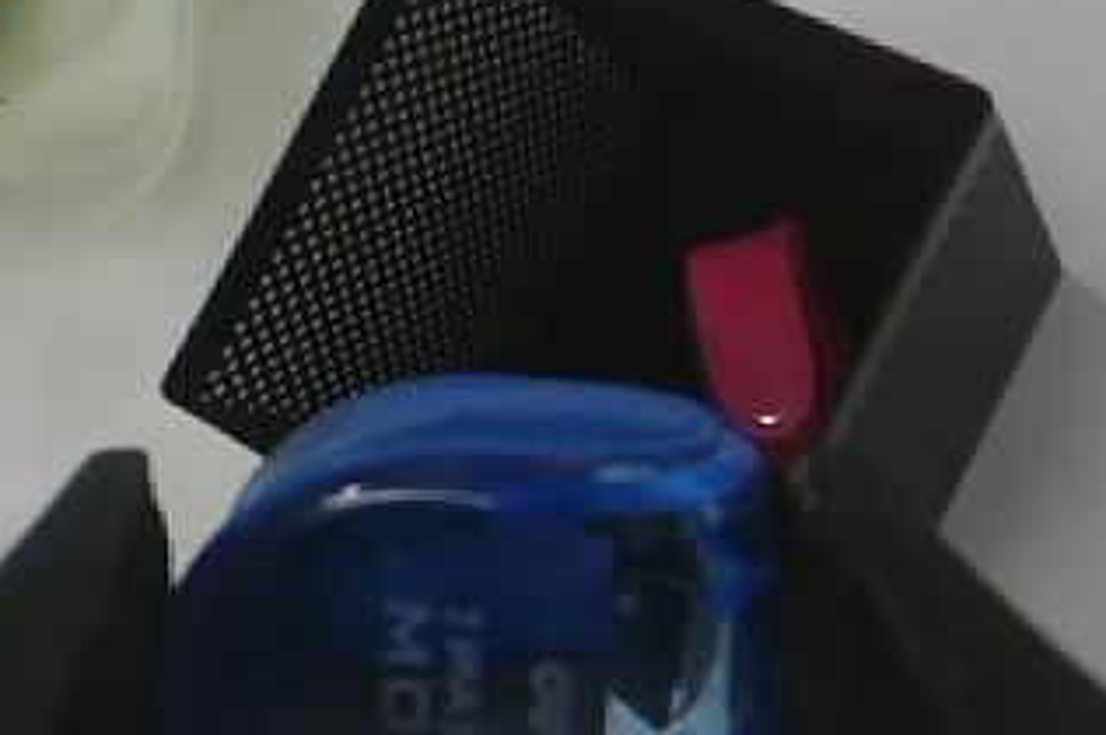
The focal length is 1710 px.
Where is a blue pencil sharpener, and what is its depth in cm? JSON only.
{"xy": [477, 624], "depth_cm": 10.1}
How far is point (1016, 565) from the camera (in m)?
0.26
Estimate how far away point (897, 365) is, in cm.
18.5
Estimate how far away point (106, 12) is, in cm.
35.0
